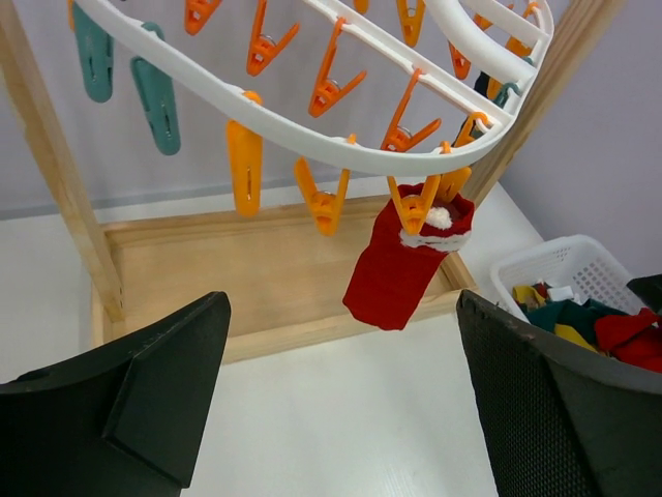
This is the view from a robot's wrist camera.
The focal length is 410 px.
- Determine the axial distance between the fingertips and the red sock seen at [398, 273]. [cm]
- 15 cm.
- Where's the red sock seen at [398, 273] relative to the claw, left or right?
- Right.
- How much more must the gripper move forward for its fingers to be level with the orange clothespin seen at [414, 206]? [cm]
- 12 cm.
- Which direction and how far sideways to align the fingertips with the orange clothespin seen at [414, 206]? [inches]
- Right by 2 in.
